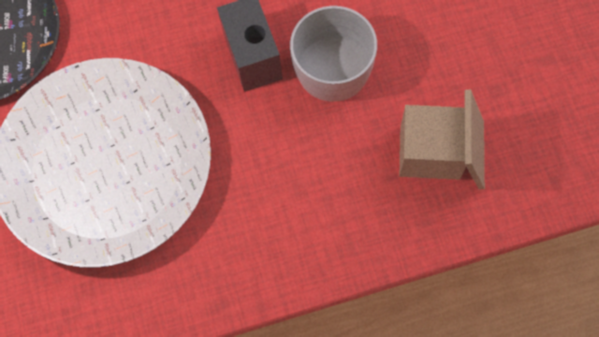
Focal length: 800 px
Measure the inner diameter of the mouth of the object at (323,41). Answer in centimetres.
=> 10
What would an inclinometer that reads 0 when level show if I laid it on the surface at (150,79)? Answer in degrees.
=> 37
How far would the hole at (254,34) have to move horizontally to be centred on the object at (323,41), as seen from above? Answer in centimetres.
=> 9
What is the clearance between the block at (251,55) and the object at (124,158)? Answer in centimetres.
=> 6
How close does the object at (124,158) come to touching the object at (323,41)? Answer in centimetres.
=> 12
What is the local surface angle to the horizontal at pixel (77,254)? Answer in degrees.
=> 37
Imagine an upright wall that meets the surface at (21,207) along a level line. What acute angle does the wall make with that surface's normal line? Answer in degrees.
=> 36
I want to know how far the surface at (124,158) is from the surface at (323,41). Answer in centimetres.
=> 29
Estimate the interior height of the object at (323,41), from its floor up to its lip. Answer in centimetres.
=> 6
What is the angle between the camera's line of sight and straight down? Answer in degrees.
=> 19
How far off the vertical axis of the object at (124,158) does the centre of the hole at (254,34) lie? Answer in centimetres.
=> 23
